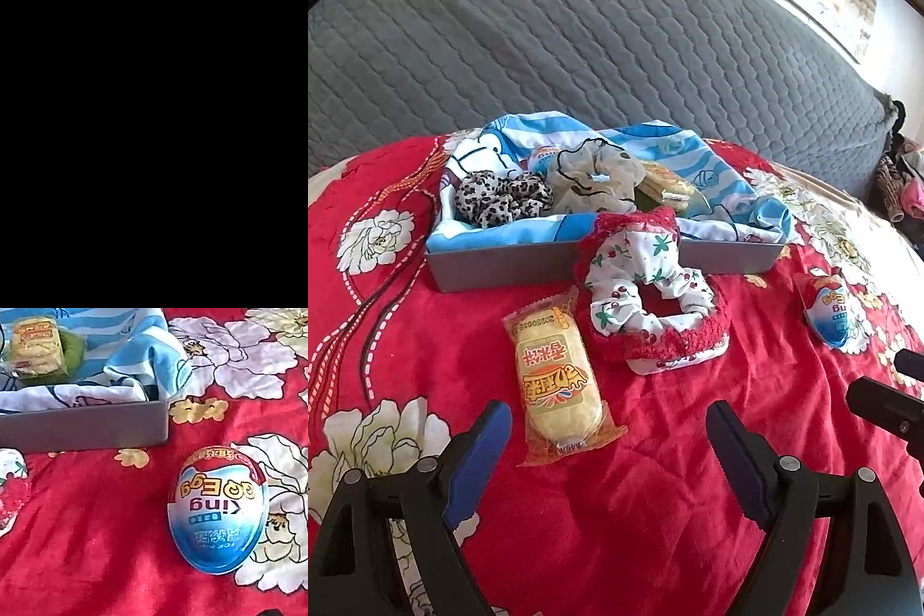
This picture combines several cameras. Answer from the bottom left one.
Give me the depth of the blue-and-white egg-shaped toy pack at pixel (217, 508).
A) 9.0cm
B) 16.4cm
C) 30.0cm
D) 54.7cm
B)

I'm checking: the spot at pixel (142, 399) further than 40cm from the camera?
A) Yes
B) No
B)

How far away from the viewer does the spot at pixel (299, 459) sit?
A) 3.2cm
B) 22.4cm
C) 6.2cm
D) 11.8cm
B)

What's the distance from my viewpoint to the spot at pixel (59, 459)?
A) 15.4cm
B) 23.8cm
B)

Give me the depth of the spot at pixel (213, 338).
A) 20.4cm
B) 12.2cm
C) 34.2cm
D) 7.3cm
C)

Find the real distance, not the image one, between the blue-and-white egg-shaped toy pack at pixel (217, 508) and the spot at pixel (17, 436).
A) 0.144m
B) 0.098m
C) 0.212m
A)

